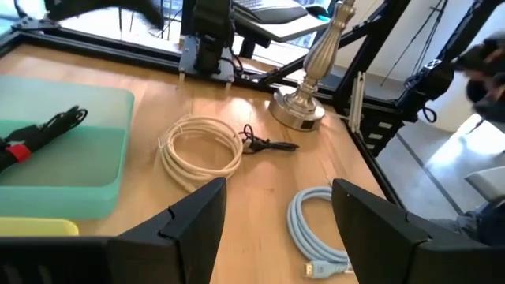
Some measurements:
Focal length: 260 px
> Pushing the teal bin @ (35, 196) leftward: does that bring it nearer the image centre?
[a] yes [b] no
b
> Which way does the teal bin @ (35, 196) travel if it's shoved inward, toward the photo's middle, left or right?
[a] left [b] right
b
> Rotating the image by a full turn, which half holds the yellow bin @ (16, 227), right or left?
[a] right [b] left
b
